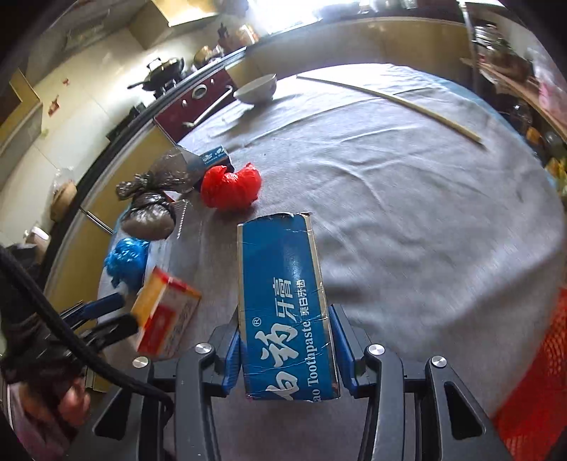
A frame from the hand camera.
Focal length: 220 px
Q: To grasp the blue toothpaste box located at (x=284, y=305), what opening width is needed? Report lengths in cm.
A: About 4.1 cm across.
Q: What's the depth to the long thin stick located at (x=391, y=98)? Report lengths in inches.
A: It's roughly 10.2 in from the lens.
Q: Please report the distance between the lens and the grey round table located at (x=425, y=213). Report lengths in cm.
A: That's 15.5 cm.
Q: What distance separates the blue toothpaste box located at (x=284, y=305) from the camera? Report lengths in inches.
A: It's about 3.8 in away.
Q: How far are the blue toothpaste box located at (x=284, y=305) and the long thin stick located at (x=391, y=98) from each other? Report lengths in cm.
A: About 36.1 cm, straight-line.
